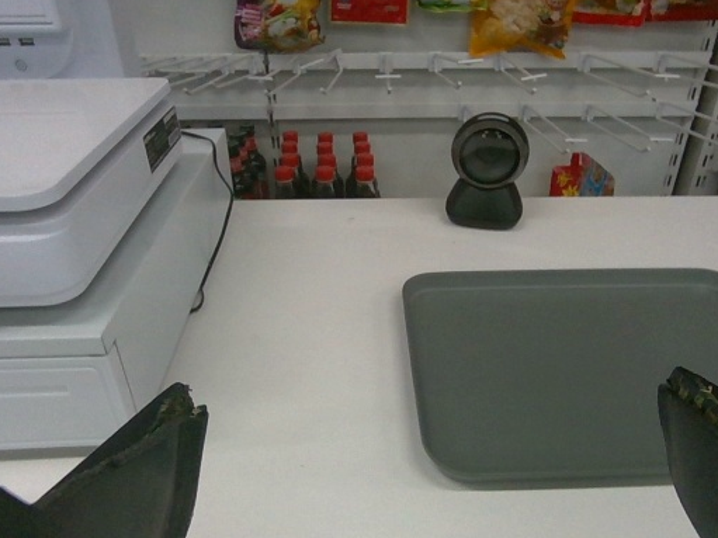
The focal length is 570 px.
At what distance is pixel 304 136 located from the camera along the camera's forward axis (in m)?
1.145

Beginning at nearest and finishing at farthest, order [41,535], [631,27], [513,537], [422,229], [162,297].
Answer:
1. [41,535]
2. [513,537]
3. [162,297]
4. [422,229]
5. [631,27]

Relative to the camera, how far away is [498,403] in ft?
1.399

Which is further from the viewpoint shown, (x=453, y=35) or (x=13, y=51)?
(x=453, y=35)

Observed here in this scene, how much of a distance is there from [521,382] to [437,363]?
69 mm

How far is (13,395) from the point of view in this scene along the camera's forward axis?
359 mm

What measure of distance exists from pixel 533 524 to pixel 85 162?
0.360m

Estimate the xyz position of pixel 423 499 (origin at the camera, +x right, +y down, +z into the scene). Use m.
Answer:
(0.041, 0.147, 0.363)

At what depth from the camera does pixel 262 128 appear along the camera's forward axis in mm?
1145

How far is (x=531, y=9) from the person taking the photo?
100.0cm

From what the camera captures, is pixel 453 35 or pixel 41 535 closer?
pixel 41 535

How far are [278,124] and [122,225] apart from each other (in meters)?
0.772

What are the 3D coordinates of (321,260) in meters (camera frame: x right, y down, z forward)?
(-0.042, -0.010, 0.631)

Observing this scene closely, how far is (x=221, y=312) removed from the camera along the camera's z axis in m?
0.546

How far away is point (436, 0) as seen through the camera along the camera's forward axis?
100.0 centimetres

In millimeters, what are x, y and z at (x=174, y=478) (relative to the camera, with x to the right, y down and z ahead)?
(-30, 34, 93)

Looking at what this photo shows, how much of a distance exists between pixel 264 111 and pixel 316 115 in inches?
4.01

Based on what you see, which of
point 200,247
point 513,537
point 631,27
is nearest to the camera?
point 513,537

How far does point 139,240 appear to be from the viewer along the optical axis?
1.448 ft

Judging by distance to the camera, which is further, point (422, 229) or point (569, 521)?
point (422, 229)

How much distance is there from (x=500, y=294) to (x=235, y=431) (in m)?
0.287

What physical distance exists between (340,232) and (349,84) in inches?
20.51

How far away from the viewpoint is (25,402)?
0.362 meters
